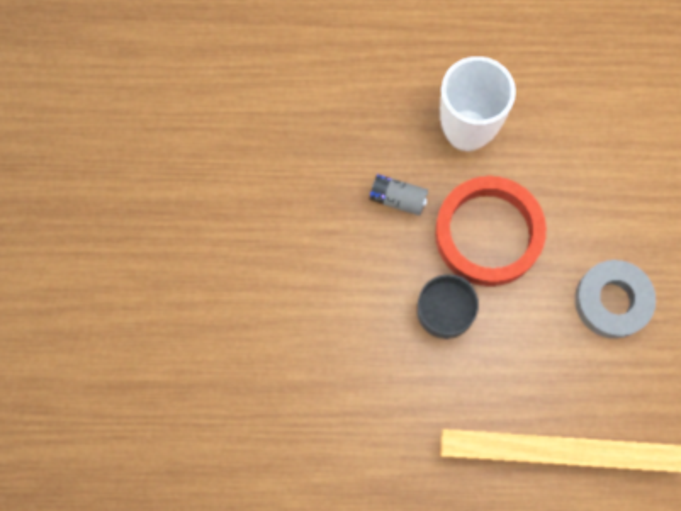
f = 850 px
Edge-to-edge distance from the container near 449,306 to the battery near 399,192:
6.3 cm
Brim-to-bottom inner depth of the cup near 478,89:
8.6 cm
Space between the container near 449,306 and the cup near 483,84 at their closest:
12.2 cm
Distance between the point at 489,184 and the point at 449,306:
11.9 cm
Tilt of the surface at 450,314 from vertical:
90 degrees
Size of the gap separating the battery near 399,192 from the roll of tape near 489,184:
1.4 cm
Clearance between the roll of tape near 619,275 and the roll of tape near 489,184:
4.4 cm
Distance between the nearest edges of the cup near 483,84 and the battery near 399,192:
5.0 cm
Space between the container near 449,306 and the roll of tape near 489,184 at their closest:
0.6 cm
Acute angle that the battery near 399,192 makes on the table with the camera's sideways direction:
19 degrees
